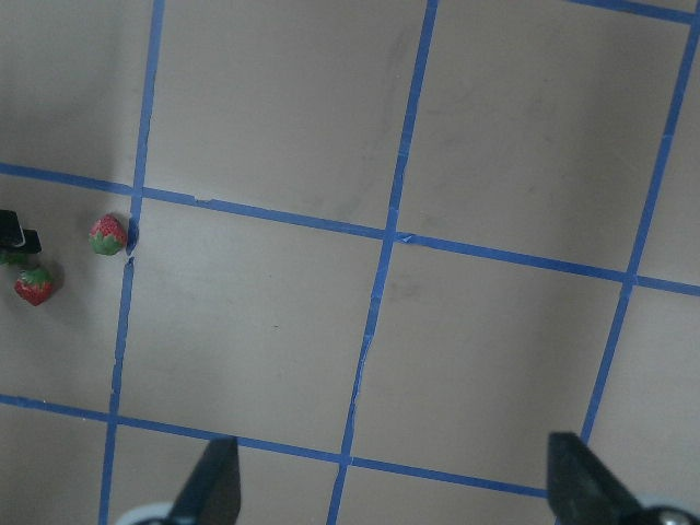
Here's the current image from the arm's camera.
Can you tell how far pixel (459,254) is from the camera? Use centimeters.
It's about 49.2 cm away.
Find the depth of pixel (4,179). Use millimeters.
Roughly 485 mm.
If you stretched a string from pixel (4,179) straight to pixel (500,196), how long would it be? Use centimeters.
Approximately 47.4 cm.
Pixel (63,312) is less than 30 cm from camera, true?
No
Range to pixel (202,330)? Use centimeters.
Looks like 50.9 cm.
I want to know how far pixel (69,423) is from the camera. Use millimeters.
Roughly 528 mm.
